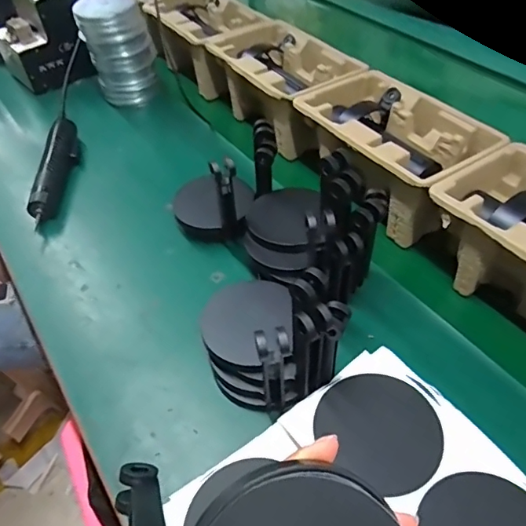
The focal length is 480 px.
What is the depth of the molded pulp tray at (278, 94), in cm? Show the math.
Endpoints: (206, 44), (368, 67)
True size ≈ 24.9 cm
Size in the image = √((368 − 206)² + (67 − 44)²) = 164 px
Distance = focal length × true size ÷ size in the image = 480 × 24.9 ÷ 164 = 72.9 cm
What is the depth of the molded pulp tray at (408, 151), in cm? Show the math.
Endpoints: (293, 100), (440, 218)
True size ≈ 23.7 cm
Size in the image = √((440 − 293)² + (218 − 100)²) = 189 px
Distance = focal length × true size ÷ size in the image = 480 × 23.7 ÷ 189 = 60.2 cm
